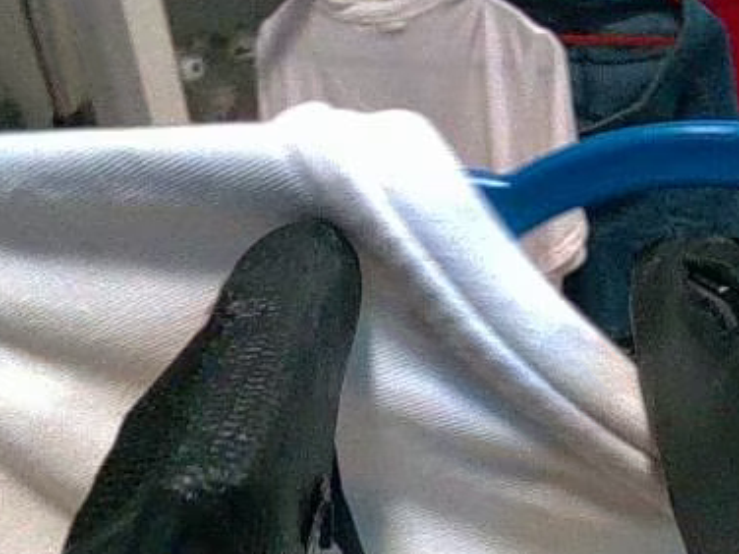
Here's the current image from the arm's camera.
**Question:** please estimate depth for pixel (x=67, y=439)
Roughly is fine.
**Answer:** Roughly 13 centimetres from the viewpoint.

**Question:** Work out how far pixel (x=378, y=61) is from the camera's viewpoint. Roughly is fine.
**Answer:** About 76 centimetres.

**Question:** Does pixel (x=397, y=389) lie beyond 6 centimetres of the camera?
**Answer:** Yes.

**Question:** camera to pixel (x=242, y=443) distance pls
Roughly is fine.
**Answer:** I'd estimate 6 centimetres.

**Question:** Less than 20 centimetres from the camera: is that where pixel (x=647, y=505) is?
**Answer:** Yes.

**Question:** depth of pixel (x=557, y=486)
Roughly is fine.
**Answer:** Depth: 10 centimetres.

